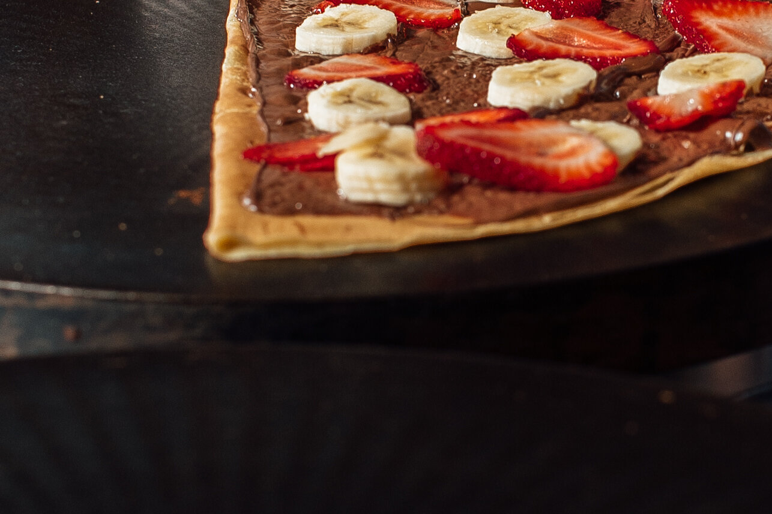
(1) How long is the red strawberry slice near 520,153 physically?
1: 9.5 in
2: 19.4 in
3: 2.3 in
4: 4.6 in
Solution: 3
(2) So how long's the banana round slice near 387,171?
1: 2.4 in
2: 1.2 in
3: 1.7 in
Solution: 2
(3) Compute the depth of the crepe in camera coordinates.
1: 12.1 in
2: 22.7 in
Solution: 2
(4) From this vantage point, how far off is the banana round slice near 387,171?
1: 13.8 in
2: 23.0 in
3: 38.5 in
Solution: 2
